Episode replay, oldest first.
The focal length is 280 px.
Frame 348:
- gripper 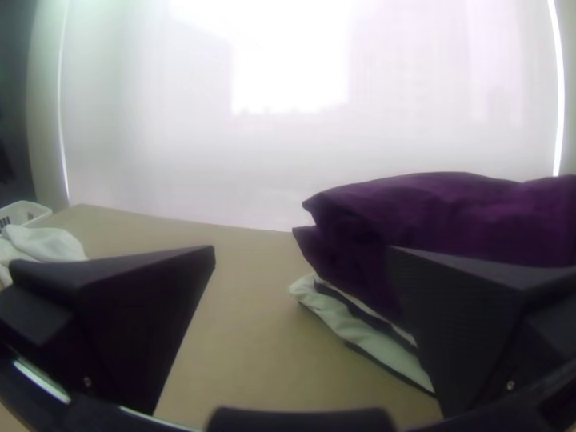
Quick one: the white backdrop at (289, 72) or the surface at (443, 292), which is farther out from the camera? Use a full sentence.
Of the surface at (443, 292) and the white backdrop at (289, 72), the more remote from the camera is the white backdrop at (289, 72).
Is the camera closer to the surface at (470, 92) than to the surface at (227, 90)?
Yep
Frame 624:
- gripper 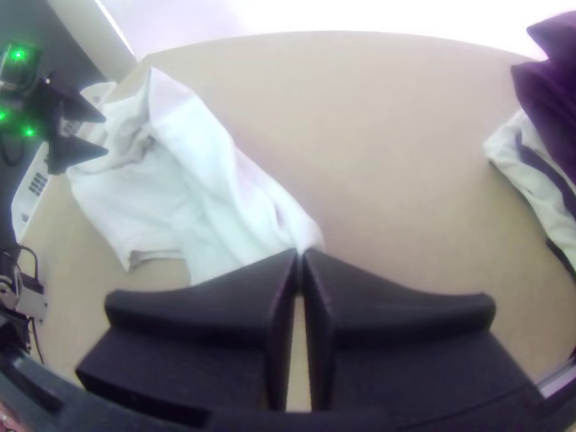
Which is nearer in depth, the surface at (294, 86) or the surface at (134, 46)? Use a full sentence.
Weighing the surface at (294, 86) against the surface at (134, 46) for camera distance, the nearer is the surface at (294, 86).
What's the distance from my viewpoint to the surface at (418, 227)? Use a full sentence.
By my estimate, the surface at (418, 227) is 0.219 m from the camera.
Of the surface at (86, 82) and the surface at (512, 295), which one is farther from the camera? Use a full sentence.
Of the two, the surface at (512, 295) and the surface at (86, 82), the farther is the surface at (86, 82).
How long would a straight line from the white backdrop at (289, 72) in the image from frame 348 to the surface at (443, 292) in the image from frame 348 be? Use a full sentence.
The distance of the white backdrop at (289, 72) in the image from frame 348 from the surface at (443, 292) in the image from frame 348 is about 0.653 m.
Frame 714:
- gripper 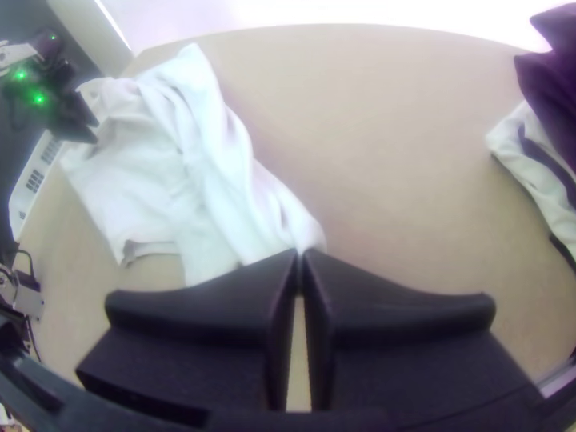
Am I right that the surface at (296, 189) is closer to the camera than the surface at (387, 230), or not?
Nope
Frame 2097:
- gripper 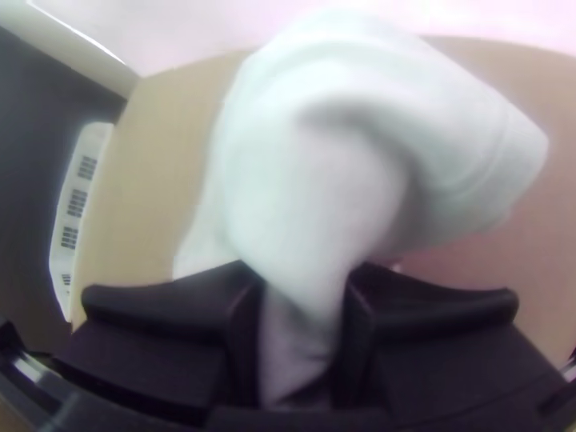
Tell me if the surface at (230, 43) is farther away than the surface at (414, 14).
Yep
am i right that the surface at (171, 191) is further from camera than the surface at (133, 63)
Nope
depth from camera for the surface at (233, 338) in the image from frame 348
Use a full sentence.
The camera is separated from the surface at (233, 338) in the image from frame 348 by 0.309 m.
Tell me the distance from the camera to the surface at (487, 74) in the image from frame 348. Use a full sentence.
From the lens, the surface at (487, 74) in the image from frame 348 is about 0.471 m away.
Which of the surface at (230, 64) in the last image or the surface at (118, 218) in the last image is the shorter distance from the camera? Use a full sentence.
The surface at (230, 64) in the last image and the surface at (118, 218) in the last image differ in depth, and the closer of them is the surface at (230, 64) in the last image.
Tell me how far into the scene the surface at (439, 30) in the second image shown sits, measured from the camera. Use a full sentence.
The distance between the camera and the surface at (439, 30) in the second image shown comes out to 0.379 m.
